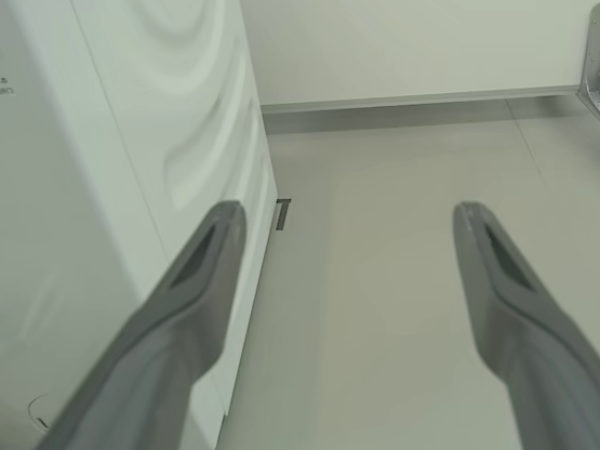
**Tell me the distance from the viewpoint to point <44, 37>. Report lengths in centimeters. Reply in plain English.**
The distance between the lens and point <44, 37> is 30.5 cm.

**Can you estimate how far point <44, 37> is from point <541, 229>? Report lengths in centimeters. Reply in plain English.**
From point <541, 229> to point <44, 37> it is 73.4 cm.

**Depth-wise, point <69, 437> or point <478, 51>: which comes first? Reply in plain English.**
For point <69, 437> versus point <478, 51>, closer to the camera is point <69, 437>.

